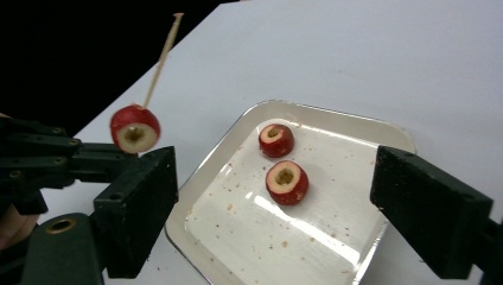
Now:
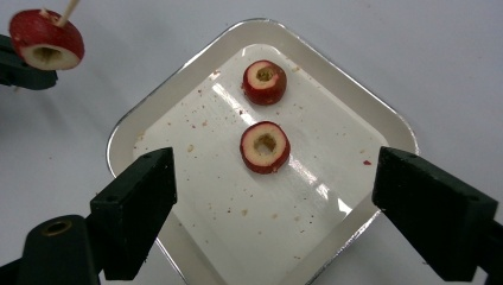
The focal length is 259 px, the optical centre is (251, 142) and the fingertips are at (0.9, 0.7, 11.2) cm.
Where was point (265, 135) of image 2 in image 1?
[284, 171]
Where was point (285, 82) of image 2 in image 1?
[291, 134]
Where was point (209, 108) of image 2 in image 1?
[239, 173]
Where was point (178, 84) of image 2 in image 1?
[212, 164]
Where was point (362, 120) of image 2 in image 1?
[363, 141]
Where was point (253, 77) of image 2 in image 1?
[265, 137]
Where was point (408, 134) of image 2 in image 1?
[405, 137]
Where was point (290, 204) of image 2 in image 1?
[323, 225]
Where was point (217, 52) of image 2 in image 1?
[237, 135]
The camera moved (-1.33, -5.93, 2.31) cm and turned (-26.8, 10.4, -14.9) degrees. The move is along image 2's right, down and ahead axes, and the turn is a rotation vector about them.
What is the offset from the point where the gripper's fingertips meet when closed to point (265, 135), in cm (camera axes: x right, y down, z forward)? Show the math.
Same point in image 1: (284, 171)
Lens distortion: small
With the camera's turn undone = (284, 171) rotated by (26.8, -10.4, 14.9) degrees = (245, 49)
Shift in y = 49 - 135 = -86 px
Pixels from centre = 49 - 142 = -93 px
Depth = (focal length * move down - pixels from centre * move ahead) / shift = (259 * (-5.93) - (-93) * 2.31) / (-86) = (-1535.87 - (-214.83)) / (-86) = -1321.04 / (-86) = 15.4 cm
Right of the camera = (x - centre x) * depth / focal length = (265 - 251) * 15.4 / 259 = 0.8 cm
Down from the camera = (y - centre y) * depth / focal length = (135 - 142) * 15.4 / 259 = -0.4 cm
From the fingertips = (right, down, depth) - fingertips = (0.8, -0.4, 15.4) - (0.9, 0.7, 11.2) = (-0.1, -1.1, 4.2) cm
Would the fingertips close on that exact spot? no
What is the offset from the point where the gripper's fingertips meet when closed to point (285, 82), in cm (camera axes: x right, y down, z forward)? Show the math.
Same point in image 1: (291, 134)
Lens distortion: small
With the camera's turn undone = (291, 134) rotated by (26.8, -10.4, 14.9) degrees = (263, 9)
Shift in y = 9 - 82 = -73 px
Pixels from centre = 9 - 142 = -133 px
Depth = (focal length * move down - pixels from centre * move ahead) / shift = (259 * (-5.93) - (-133) * 2.31) / (-73) = (-1535.87 - (-307.23)) / (-73) = -1228.64 / (-73) = 16.8 cm
Right of the camera = (x - centre x) * depth / focal length = (285 - 251) * 16.8 / 259 = 2.2 cm
Down from the camera = (y - centre y) * depth / focal length = (82 - 142) * 16.8 / 259 = -3.9 cm
From the fingertips = (right, down, depth) - fingertips = (2.2, -3.9, 16.8) - (0.9, 0.7, 11.2) = (1.3, -4.6, 5.6) cm
Would the fingertips close on that exact spot? no
